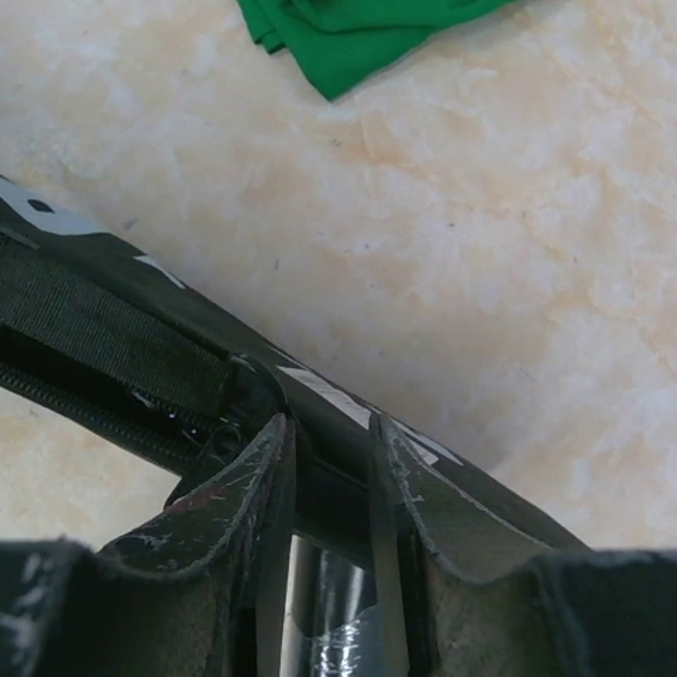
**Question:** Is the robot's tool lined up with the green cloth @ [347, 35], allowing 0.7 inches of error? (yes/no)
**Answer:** no

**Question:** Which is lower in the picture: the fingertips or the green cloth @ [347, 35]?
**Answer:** the fingertips

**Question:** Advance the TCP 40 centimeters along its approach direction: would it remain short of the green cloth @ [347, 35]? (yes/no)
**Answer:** no

